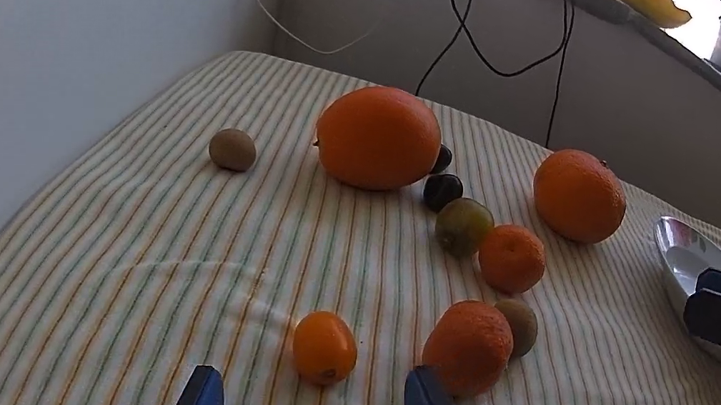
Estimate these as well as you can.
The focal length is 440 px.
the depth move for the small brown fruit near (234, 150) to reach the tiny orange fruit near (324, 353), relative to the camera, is closer
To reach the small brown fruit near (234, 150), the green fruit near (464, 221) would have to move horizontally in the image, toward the left.
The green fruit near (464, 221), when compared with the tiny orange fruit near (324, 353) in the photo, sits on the right.
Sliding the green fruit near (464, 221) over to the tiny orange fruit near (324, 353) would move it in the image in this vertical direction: down.
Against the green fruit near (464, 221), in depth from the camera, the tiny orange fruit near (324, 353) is closer.
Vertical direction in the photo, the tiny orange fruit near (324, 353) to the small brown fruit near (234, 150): up.
